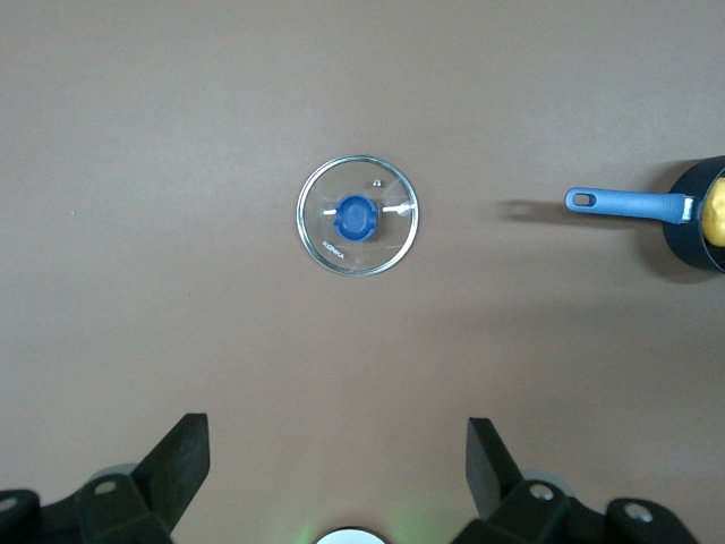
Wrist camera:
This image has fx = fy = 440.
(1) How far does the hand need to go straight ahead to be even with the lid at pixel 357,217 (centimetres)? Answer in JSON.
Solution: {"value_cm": 42.4}
